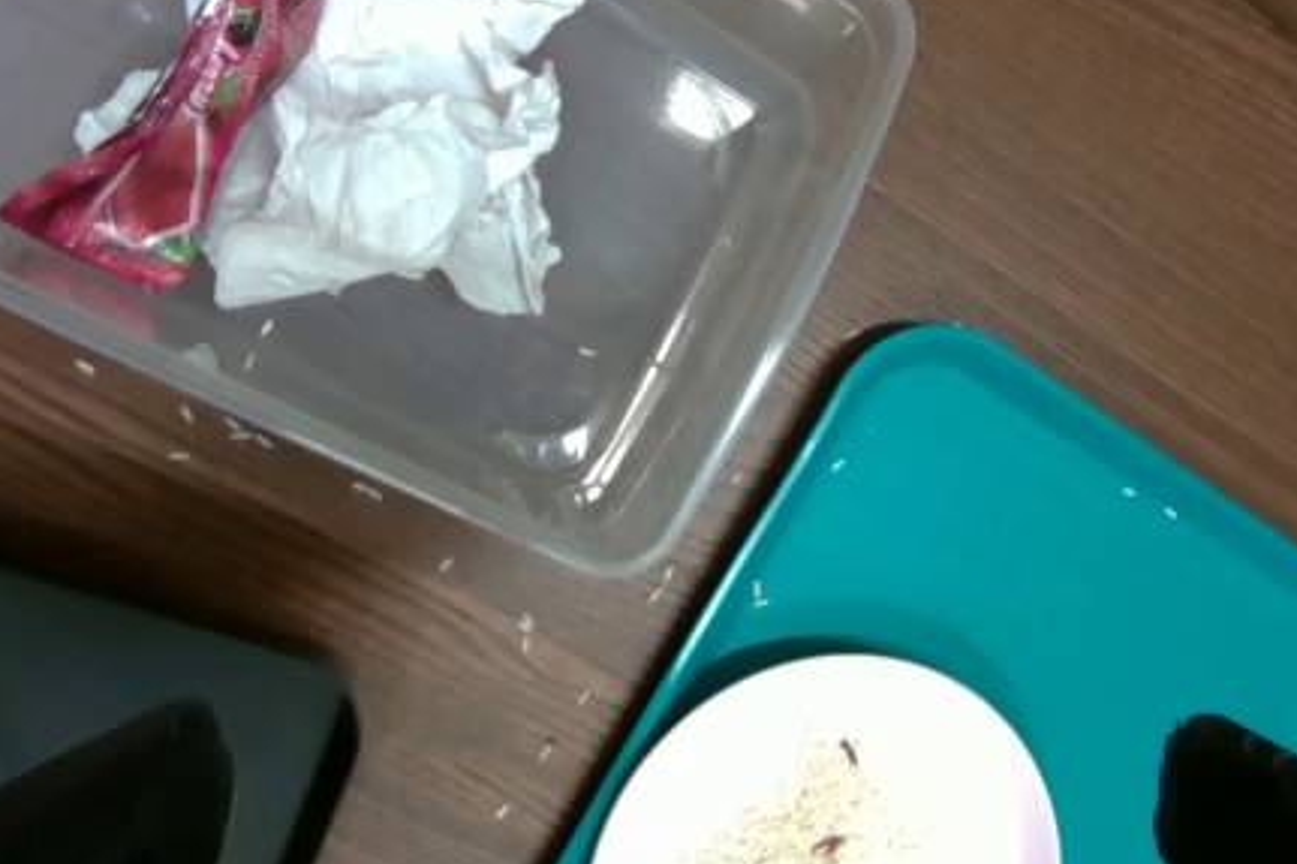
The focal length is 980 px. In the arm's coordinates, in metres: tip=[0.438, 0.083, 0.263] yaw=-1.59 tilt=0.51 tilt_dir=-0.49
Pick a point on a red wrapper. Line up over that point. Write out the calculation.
Red wrapper: at (115, 209)
Where the gripper would land: (533, 522)
Error right in the image ≈ -0.121 m
Error up in the image ≈ 0.091 m
Image right, in the arm's axes = (cos(yaw), sin(yaw)) = (cos(-1.59), sin(-1.59)) = (-0.019, -1.000)
Image up, in the arm's axes = (-sin(yaw), cos(yaw)) = (1.000, -0.019)
Move = error right · image right + error up · image up = -0.121 · (-0.019, -1.000) + 0.091 · (1.000, -0.019) = (0.093, 0.119) m
Goal = tip + move = (0.438, 0.083) + (0.093, 0.119) = (0.531, 0.202) m
Distance to move = √(0.093² + 0.119²) = 0.151 m
Lined up before moving (within 0.02 m)? 0.151 ≥ 0.02, so no
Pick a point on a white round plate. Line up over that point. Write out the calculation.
White round plate: at (940, 751)
Where the gripper would land: (533, 522)
Error right in the image ≈ 0.165 m
Error up in the image ≈ -0.103 m
Image right, in the arm's axes = (cos(yaw), sin(yaw)) = (cos(-1.59), sin(-1.59)) = (-0.019, -1.000)
Image up, in the arm's axes = (-sin(yaw), cos(yaw)) = (1.000, -0.019)
Move = error right · image right + error up · image up = 0.165 · (-0.019, -1.000) + (-0.103) · (1.000, -0.019) = (-0.106, -0.163) m
Goal = tip + move = (0.438, 0.083) + (-0.106, -0.163) = (0.332, -0.080) m
Distance to move = √((-0.106)² + (-0.163)²) = 0.194 m
Lined up before moving (within 0.02 m)? 0.194 ≥ 0.02, so no
